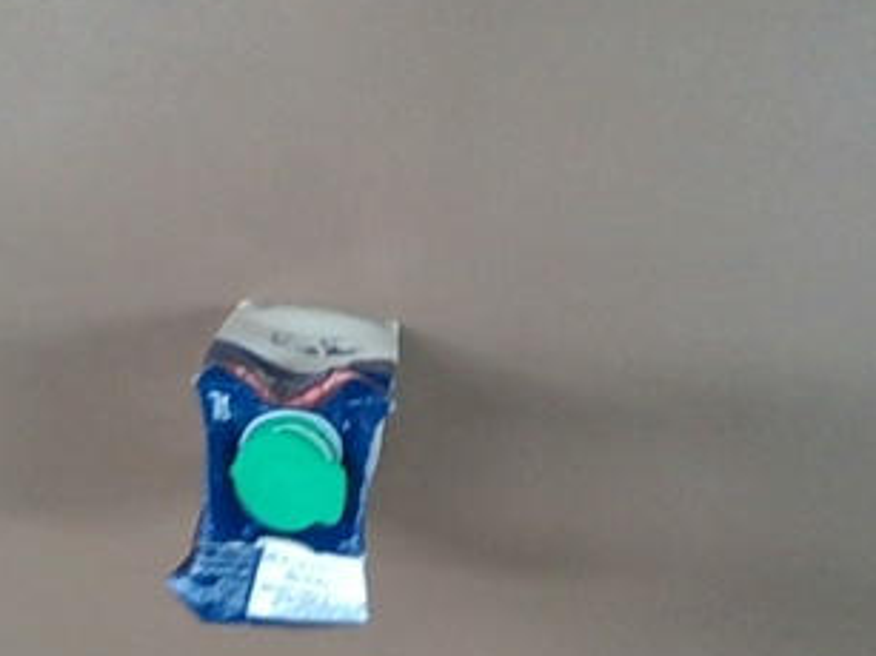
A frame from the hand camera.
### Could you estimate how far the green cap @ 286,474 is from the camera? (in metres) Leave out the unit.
0.343

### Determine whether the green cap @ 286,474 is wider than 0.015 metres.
Yep.

